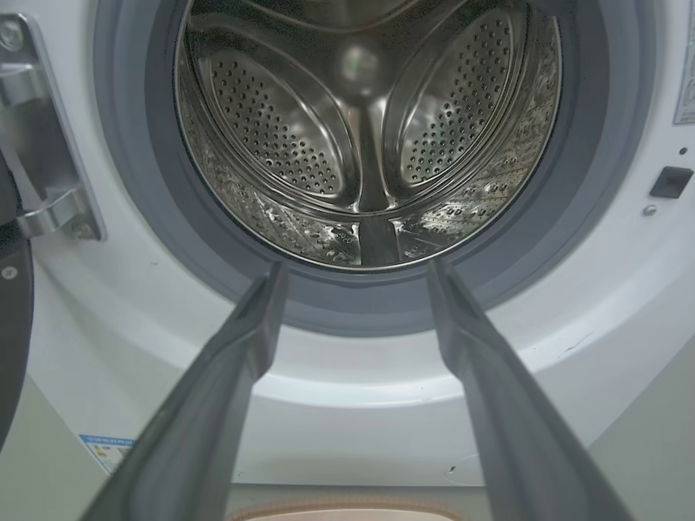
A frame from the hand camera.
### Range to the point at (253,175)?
About 652 mm

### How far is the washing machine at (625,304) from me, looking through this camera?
About 284 mm

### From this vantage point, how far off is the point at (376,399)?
About 363 mm

